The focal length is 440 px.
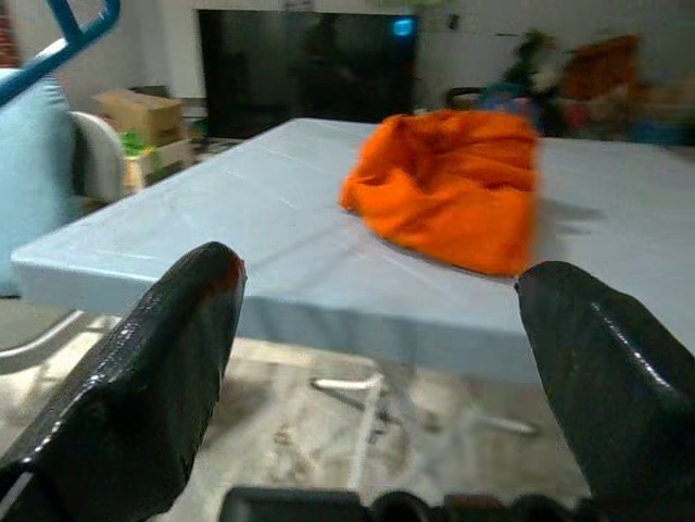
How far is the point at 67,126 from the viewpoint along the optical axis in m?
0.90

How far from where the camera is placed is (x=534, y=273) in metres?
0.10

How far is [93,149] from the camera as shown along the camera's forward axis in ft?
3.01

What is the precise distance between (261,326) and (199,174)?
0.34 metres

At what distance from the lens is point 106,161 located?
0.91 meters

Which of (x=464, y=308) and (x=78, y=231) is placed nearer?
(x=464, y=308)

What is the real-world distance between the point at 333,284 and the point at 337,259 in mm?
41

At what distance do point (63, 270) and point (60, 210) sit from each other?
64.8 centimetres

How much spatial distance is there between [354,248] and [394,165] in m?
0.08

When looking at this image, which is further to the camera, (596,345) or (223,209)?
(223,209)

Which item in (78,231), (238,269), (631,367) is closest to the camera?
(631,367)

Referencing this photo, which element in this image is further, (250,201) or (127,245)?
(250,201)

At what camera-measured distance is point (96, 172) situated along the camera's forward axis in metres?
0.92

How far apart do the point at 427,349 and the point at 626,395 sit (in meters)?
0.23

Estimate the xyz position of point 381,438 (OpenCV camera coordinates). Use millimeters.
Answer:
(86, 441, 1067)

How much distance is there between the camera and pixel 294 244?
0.39 metres

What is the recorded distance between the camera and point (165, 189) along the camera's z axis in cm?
51.1

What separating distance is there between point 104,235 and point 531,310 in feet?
1.28

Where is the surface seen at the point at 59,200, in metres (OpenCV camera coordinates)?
(-0.567, -0.109, 0.874)

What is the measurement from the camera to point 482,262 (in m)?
0.34

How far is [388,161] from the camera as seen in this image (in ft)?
1.29

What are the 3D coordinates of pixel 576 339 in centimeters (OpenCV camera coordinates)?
(4.2, 1.5, 8.0)

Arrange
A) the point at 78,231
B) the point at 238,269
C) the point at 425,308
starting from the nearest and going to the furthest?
1. the point at 238,269
2. the point at 425,308
3. the point at 78,231
